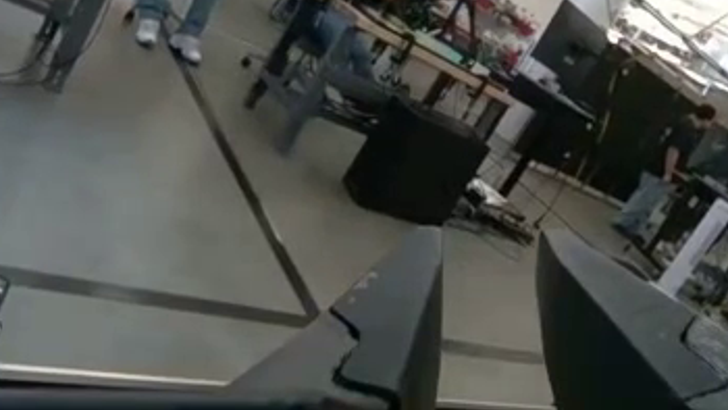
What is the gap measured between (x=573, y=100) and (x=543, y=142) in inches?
11.94

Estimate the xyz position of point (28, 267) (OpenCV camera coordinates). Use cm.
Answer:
(-80.5, 14.6, 174.1)

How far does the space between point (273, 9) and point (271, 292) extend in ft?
8.565

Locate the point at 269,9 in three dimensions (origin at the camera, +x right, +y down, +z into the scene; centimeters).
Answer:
(-59.5, -124.9, 429.4)

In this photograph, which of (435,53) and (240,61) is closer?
(435,53)

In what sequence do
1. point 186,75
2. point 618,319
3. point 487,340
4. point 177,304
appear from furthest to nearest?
point 186,75 > point 487,340 > point 177,304 > point 618,319

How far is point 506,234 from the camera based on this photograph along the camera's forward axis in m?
3.876

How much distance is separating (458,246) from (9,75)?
207.6 centimetres

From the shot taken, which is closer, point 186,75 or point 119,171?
point 119,171

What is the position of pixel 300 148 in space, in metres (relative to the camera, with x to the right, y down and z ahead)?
(-0.312, -0.290, 3.473)

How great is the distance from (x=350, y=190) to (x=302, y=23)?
956 millimetres

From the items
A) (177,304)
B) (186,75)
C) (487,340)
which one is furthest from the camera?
(186,75)

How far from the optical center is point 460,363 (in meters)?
2.423

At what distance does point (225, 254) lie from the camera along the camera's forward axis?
2241 mm

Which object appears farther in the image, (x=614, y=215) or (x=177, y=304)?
(x=614, y=215)

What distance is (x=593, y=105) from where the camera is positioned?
3926mm

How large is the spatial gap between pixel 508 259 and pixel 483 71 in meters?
1.019

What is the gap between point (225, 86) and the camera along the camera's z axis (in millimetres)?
3697

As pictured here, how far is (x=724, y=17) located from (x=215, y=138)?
3.316m

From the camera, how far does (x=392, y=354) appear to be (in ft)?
0.222

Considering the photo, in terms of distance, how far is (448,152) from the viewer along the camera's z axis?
10.807 ft

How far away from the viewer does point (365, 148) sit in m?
3.360

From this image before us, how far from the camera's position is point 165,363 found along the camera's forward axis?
5.526 feet
